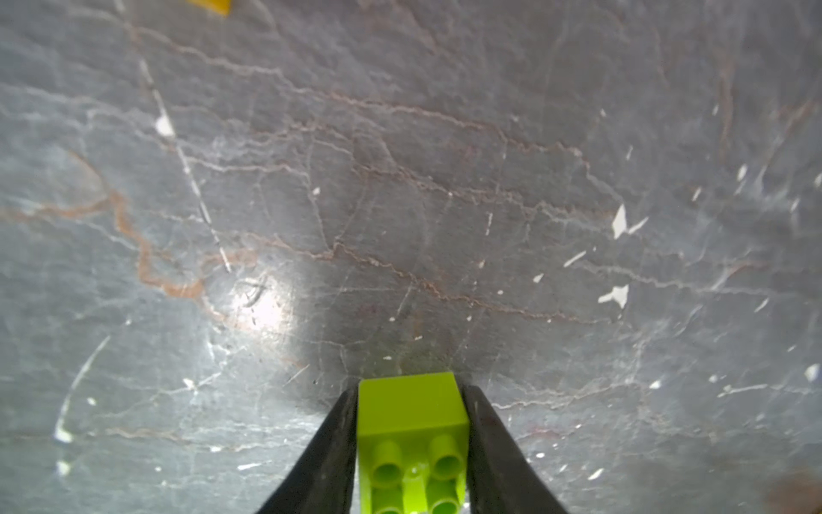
Is the green brick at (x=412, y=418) within a radius of 3.4 cm around the gripper fingertips? Answer yes or no. -> yes
